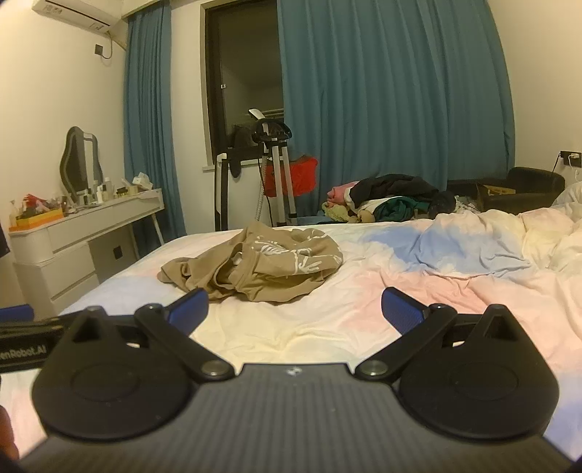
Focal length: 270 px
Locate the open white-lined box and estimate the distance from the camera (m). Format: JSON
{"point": null, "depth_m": null}
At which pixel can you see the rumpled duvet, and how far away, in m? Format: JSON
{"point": [491, 247], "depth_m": 0.54}
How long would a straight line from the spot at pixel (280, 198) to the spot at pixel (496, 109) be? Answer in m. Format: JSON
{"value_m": 1.82}
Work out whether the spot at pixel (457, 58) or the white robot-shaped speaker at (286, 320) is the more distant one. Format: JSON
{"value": null}
